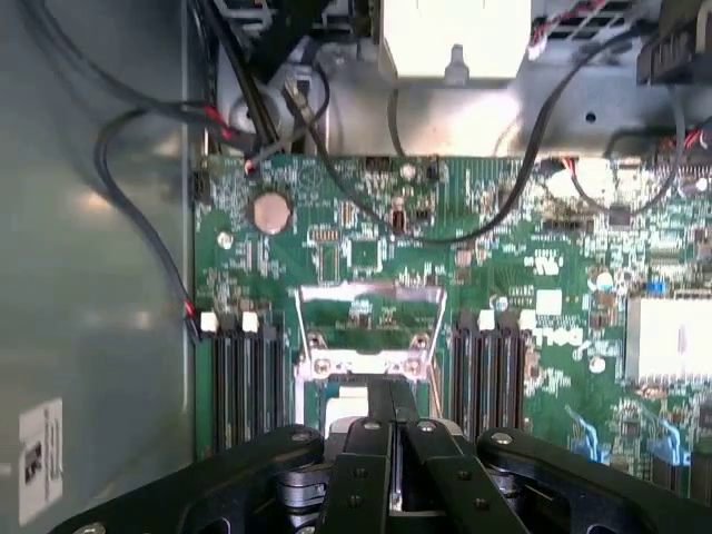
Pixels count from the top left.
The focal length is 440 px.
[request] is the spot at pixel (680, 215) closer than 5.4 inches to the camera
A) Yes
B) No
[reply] B
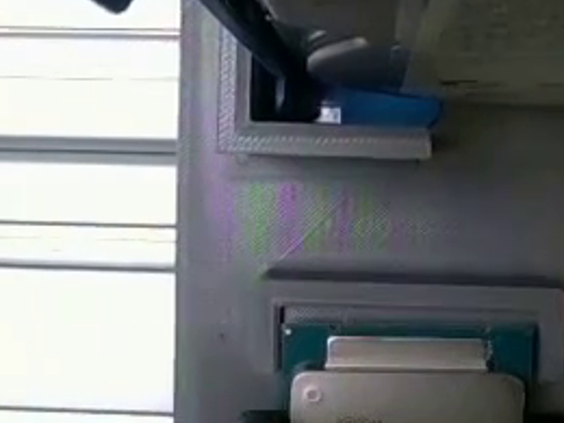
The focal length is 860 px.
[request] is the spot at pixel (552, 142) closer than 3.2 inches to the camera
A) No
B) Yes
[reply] A
